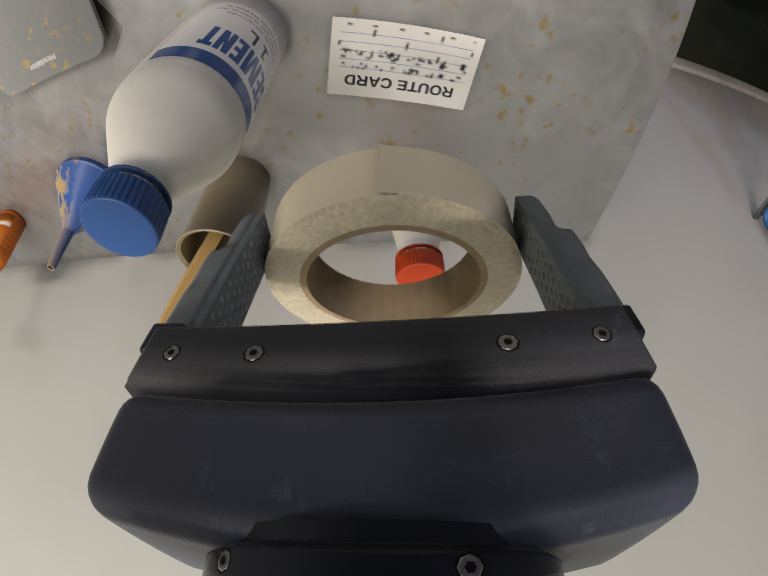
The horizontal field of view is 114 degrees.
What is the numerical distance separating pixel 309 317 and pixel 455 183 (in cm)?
10.3

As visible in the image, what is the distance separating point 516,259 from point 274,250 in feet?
0.317

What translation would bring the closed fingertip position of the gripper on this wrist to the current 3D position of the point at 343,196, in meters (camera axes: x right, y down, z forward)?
(-0.016, -0.002, -0.037)

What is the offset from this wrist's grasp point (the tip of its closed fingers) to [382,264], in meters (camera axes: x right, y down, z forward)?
(-0.004, -0.002, 0.330)

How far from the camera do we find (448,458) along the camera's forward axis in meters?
0.053

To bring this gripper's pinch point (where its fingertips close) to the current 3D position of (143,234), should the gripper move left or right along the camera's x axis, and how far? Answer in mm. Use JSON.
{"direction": "left", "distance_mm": 108}

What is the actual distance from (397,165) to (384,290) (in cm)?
9.5

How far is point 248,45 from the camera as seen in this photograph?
0.195m

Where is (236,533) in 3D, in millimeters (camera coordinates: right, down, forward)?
(-22, 36, 46)

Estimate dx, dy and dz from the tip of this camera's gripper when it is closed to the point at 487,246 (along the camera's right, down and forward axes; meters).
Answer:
(0.037, 0.012, -0.018)

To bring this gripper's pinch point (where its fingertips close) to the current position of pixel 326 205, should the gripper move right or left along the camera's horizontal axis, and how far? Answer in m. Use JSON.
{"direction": "left", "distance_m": 0.022}

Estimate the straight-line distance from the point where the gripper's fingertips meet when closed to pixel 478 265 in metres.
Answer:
0.044

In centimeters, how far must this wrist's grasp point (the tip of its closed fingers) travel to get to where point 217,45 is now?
14.5

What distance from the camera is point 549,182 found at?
0.409 meters

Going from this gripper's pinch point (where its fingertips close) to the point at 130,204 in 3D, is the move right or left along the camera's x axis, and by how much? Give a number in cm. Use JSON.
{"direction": "left", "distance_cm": 10.6}

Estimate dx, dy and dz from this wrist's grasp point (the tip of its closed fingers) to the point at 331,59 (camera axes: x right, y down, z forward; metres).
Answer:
(-0.047, -0.166, 0.125)

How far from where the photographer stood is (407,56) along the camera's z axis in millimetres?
285

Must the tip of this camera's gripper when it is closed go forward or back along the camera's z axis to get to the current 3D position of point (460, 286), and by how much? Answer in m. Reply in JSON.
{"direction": "forward", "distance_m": 0.028}

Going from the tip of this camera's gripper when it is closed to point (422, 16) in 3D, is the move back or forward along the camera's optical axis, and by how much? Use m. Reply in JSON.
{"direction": "forward", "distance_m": 0.094}

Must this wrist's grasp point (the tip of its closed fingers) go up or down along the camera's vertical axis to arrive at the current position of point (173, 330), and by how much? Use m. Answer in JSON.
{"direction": "down", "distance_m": 0.038}
